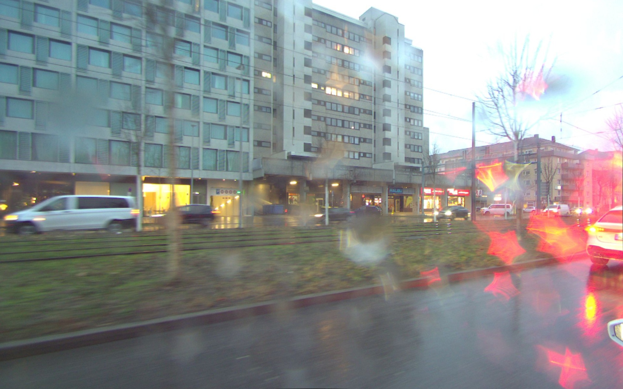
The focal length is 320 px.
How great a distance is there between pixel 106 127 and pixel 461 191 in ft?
185

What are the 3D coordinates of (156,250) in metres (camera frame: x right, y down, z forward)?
(-4.00, 1.31, 8.13)

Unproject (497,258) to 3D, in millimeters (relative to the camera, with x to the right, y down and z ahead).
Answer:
(4104, 1326, 7150)

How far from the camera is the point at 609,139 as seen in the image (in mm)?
15387

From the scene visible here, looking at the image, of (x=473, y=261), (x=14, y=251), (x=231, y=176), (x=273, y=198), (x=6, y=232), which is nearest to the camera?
(x=473, y=261)

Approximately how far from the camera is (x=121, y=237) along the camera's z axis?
10954 mm

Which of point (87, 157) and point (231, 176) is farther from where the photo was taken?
point (231, 176)

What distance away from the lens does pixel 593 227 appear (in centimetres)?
717

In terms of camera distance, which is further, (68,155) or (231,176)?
(231,176)

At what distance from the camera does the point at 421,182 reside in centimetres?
4626

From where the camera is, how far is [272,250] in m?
8.23

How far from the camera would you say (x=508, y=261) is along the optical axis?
6.94m

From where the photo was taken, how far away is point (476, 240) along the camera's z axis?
10.7 meters

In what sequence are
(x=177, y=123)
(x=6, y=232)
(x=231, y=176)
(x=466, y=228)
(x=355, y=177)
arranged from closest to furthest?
1. (x=6, y=232)
2. (x=466, y=228)
3. (x=177, y=123)
4. (x=231, y=176)
5. (x=355, y=177)

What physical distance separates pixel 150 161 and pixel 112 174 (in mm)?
8980

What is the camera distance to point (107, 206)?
15466 millimetres

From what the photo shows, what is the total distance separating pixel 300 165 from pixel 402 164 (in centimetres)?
2923

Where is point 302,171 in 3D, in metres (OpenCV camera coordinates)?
(-1.43, -3.02, 39.36)

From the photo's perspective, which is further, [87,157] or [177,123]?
[177,123]

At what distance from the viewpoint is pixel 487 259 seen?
7029mm

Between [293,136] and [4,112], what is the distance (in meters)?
33.9

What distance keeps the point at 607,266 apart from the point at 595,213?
1.13m

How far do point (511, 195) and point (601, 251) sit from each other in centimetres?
336
